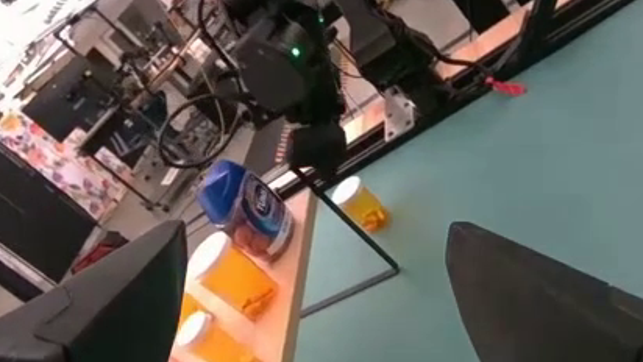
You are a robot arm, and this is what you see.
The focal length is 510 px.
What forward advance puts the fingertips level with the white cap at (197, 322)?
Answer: 19.5 cm
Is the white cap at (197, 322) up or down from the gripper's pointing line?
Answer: Down
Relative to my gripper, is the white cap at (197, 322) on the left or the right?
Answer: Left
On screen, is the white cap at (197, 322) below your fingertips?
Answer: Yes
